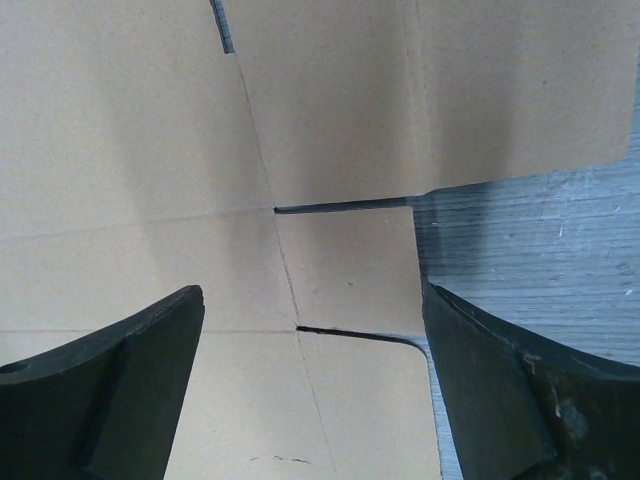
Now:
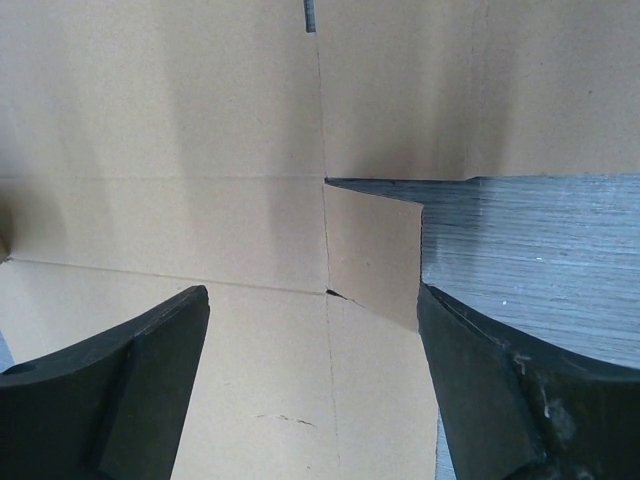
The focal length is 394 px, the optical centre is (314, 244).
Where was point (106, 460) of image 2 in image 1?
on the gripper
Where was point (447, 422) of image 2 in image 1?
on the gripper
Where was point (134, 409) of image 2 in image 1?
on the gripper
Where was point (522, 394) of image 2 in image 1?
on the gripper
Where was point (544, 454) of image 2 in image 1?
on the gripper
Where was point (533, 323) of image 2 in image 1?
hidden
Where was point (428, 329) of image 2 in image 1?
on the gripper
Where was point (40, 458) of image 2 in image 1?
on the gripper
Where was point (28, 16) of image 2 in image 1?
out of view
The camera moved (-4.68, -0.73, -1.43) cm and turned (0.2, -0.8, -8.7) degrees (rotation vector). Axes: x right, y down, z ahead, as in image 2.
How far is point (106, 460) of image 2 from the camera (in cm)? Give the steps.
In image 1: it moves with the camera, so can't triangulate
Depth by eye ~ 7.9 cm
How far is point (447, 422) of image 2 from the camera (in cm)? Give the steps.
In image 1: it moves with the camera, so can't triangulate
Depth by eye ~ 11.5 cm
